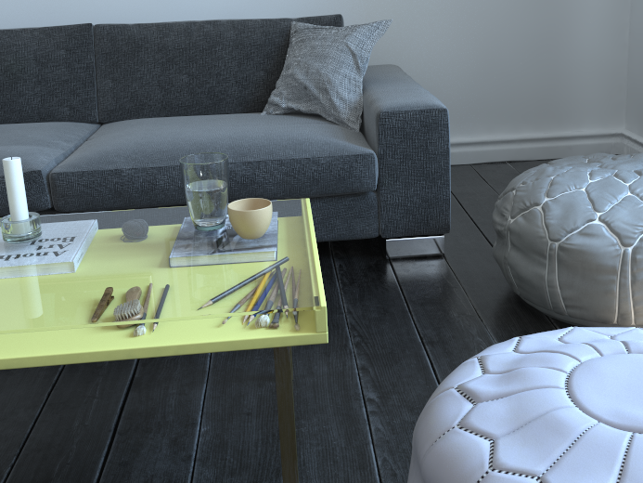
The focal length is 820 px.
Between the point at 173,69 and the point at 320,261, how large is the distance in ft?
3.25

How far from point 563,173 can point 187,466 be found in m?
1.16

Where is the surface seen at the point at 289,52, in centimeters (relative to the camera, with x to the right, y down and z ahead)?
(-12, -70, 297)

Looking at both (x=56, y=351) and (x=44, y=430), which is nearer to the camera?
(x=56, y=351)

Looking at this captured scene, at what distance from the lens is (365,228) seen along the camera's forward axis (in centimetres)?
252

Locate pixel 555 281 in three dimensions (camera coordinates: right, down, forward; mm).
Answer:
(572, 98, 1991)

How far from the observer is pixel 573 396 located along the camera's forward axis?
1044 mm

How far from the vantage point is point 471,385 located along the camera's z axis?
112 cm

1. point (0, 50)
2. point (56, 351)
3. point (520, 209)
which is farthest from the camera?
point (0, 50)

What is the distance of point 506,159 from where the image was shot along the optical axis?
365 centimetres

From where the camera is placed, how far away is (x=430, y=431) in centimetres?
108

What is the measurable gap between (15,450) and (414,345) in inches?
35.9

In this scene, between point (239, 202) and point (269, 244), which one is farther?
point (269, 244)

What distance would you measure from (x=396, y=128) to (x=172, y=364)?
951mm

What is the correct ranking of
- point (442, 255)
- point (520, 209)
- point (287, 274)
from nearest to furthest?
point (520, 209)
point (442, 255)
point (287, 274)

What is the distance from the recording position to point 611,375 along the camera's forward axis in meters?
1.07

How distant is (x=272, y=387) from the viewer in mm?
1873

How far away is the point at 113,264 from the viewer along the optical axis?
1075 cm

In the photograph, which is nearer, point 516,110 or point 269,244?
point 516,110

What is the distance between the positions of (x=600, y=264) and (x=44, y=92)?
2110 mm

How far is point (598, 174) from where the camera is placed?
6.67 feet

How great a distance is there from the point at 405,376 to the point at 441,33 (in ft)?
6.62

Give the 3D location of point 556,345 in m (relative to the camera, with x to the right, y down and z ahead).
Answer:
(0.34, 0.15, 1.19)
